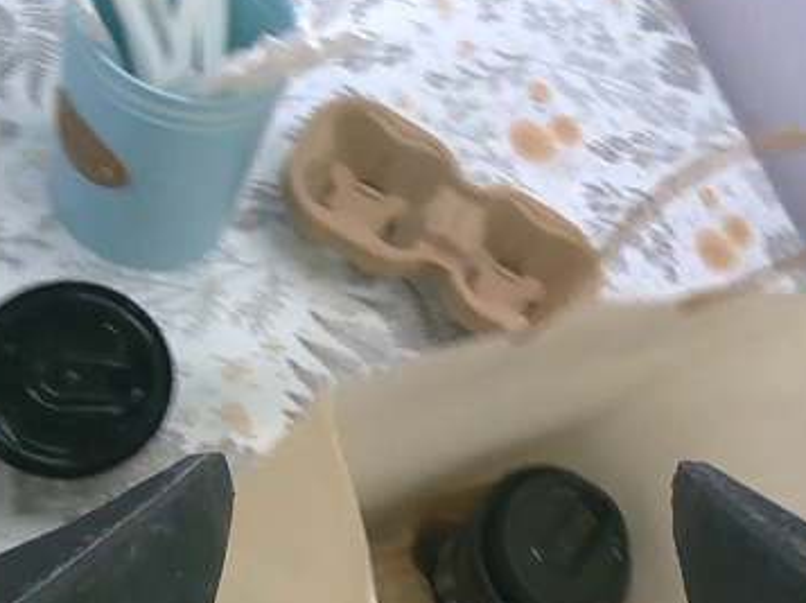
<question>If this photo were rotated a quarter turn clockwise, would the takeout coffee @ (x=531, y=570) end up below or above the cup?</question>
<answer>Below</answer>
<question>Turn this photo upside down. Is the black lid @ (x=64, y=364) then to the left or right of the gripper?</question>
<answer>Right</answer>
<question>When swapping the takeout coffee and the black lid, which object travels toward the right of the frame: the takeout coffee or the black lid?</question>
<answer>The black lid</answer>
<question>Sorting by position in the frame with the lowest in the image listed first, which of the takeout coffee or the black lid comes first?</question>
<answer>The takeout coffee</answer>
